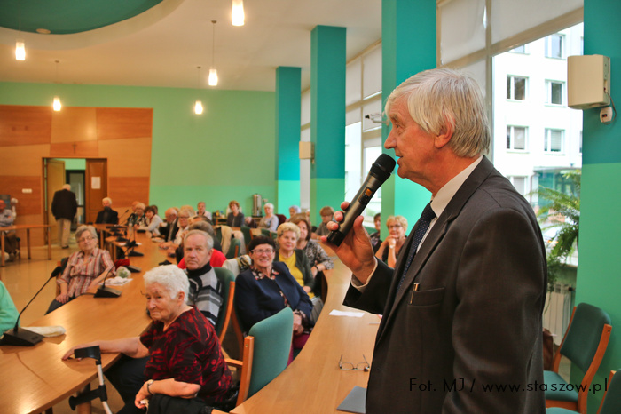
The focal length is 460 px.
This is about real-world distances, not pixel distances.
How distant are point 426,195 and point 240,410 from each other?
4.59 m

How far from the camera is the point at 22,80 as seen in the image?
12484mm

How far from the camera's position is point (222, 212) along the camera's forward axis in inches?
543

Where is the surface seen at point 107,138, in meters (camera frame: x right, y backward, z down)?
(-5.82, -13.12, -1.98)

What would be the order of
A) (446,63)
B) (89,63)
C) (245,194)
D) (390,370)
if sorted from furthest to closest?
1. (245,194)
2. (89,63)
3. (446,63)
4. (390,370)

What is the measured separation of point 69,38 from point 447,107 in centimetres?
1019

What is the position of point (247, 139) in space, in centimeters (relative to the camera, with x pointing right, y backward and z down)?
(-191, -1391, -207)

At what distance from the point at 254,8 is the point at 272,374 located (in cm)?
622

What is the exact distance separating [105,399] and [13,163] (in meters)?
12.8

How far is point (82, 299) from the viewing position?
367cm

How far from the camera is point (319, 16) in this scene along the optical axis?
7500 millimetres

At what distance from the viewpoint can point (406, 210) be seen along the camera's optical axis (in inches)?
226

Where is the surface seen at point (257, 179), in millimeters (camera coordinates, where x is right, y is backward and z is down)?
(-1625, -14055, -860)

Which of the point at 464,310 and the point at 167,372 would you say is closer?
the point at 464,310

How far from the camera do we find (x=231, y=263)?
13.9 ft

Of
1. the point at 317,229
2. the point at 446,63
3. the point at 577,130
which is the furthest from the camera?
the point at 317,229

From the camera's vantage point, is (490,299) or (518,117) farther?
(518,117)

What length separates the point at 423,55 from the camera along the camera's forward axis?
5.47 m

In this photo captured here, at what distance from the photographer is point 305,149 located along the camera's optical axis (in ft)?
26.9

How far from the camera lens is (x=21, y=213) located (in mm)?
12617

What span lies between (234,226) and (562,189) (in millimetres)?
7512

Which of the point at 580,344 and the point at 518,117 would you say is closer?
the point at 580,344

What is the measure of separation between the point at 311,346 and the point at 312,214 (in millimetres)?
6066
